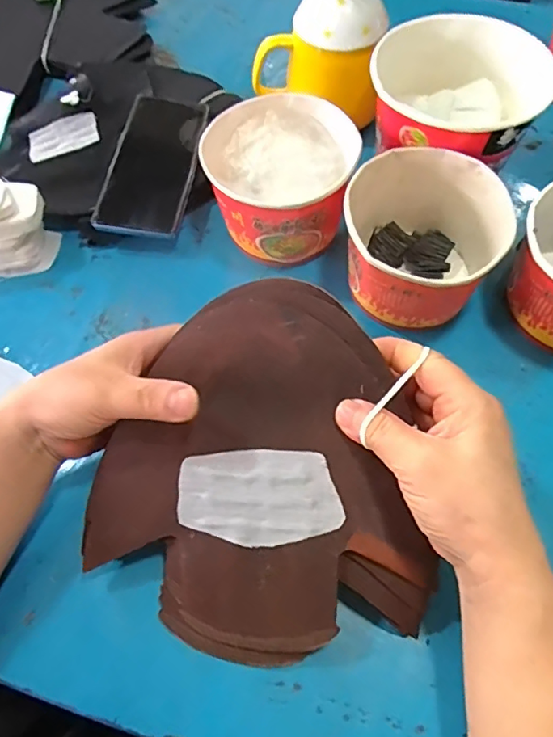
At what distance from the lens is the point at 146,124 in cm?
48.8

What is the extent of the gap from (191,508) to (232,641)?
0.266ft

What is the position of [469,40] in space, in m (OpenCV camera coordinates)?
(0.155, -0.263, 0.422)

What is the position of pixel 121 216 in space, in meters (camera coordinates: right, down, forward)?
(-0.131, -0.129, 0.444)

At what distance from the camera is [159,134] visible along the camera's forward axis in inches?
18.93

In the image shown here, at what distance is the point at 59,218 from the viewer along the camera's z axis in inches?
18.18

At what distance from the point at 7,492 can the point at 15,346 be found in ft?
0.512

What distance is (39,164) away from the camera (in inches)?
19.16

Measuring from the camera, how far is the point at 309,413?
0.298 meters

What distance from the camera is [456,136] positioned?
1.288ft

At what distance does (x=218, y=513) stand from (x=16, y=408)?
129 millimetres

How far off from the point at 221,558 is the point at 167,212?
0.929 ft

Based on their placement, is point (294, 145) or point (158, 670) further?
point (294, 145)

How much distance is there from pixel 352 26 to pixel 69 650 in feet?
1.630

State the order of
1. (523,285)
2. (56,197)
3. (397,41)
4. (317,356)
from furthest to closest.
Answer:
(56,197) → (397,41) → (523,285) → (317,356)

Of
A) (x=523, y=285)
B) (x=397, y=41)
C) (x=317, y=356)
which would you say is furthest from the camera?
(x=397, y=41)

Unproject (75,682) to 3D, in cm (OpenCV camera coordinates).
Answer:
(-11.9, 18.6, 31.1)

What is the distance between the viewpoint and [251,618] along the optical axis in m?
0.303

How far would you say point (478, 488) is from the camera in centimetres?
24.8

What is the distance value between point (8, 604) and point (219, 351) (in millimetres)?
212

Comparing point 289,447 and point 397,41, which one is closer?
point 289,447

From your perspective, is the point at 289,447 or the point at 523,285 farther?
the point at 523,285

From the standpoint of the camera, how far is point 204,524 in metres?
0.309
